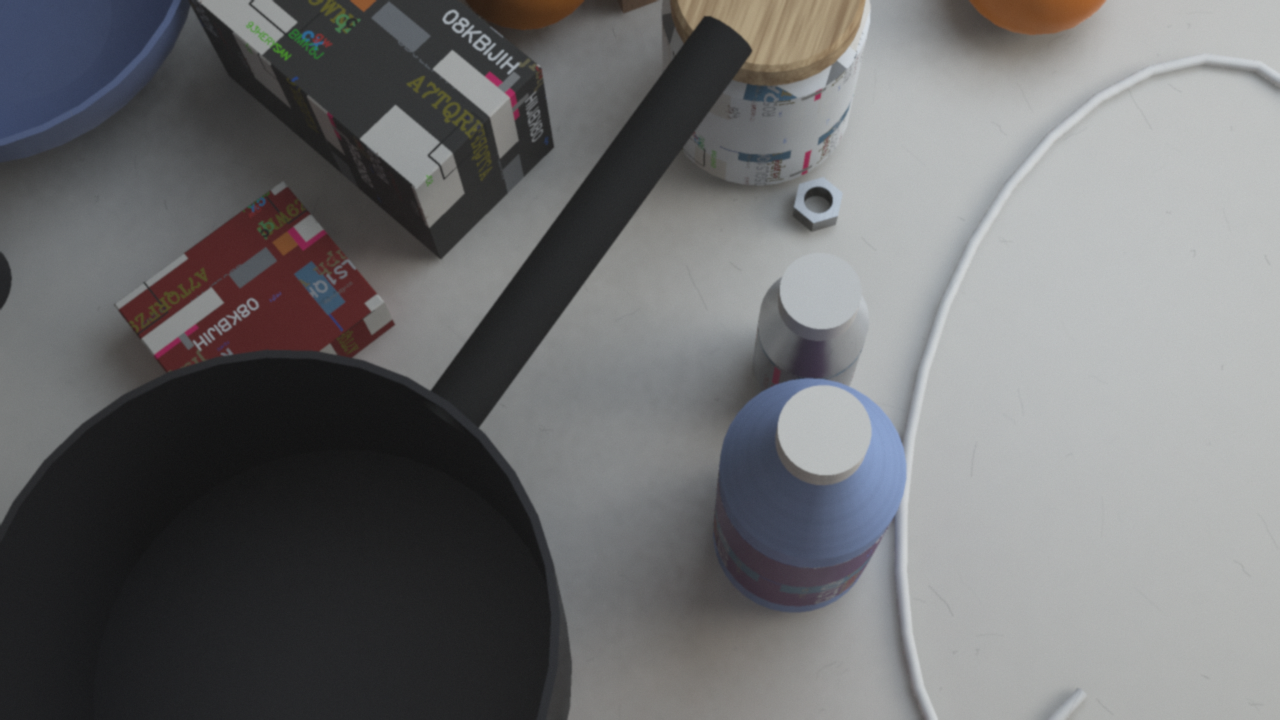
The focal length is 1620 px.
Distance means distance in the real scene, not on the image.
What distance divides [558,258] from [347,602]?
18.3cm

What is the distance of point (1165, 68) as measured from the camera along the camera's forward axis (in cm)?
72.5

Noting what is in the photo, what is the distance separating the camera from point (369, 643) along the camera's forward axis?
2.137 ft

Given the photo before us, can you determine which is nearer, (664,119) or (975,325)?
(664,119)

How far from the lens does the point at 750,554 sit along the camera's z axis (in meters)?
0.58

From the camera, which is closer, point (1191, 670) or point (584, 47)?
point (1191, 670)

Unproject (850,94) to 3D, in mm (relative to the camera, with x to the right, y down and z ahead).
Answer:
(87, -110, 675)

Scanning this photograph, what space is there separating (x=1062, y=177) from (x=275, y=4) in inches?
13.58

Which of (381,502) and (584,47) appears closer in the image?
(381,502)

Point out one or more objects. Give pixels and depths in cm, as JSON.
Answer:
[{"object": "bottle", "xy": [805, 493], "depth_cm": 53.6}, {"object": "box", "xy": [257, 291], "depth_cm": 67.4}]

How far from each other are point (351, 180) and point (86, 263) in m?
0.12

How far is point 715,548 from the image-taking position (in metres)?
0.66

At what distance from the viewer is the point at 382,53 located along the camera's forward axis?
657 millimetres

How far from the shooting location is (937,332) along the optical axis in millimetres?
687

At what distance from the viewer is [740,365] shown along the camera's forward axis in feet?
2.26

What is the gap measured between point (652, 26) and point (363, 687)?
0.32 metres

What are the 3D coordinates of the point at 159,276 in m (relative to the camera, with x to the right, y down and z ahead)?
(-0.200, -0.035, 0.677)

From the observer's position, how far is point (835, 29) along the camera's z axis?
0.62 m
